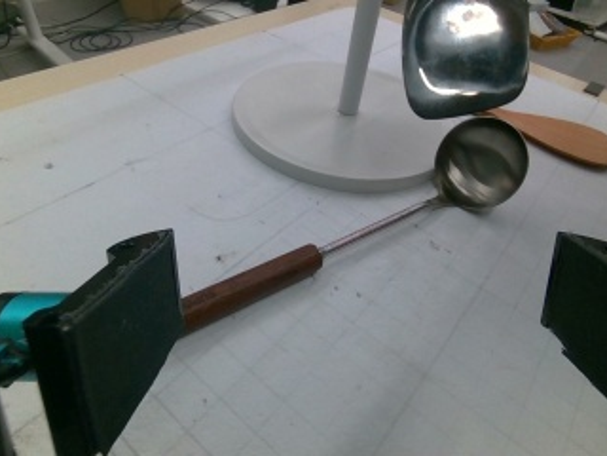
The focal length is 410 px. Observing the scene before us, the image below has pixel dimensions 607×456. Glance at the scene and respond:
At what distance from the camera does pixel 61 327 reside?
5.8 centimetres

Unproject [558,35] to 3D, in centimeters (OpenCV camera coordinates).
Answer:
(143.5, -108.4, 223.7)

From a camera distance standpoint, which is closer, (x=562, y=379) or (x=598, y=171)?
(x=562, y=379)

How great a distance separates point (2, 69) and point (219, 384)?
6.080 feet

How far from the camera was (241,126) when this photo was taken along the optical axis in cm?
34.5

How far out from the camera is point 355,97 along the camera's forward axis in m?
0.365

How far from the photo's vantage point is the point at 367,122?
37.1 centimetres

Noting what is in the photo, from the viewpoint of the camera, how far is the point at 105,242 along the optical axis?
26.1cm

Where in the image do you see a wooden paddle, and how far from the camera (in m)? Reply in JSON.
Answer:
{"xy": [566, 139], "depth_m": 0.393}

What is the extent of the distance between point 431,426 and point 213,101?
0.326m

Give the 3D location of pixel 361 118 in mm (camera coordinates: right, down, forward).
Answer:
(53, -100, 375)

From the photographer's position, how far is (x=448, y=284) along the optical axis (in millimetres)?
262

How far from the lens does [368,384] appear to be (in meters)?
0.210

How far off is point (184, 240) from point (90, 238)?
57 mm

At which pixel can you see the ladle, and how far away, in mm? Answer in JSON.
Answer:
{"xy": [245, 284], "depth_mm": 230}

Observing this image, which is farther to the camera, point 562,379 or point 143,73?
point 143,73

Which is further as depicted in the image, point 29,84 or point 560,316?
point 29,84

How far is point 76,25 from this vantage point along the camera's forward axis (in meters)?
1.873

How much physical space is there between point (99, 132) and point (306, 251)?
213 millimetres
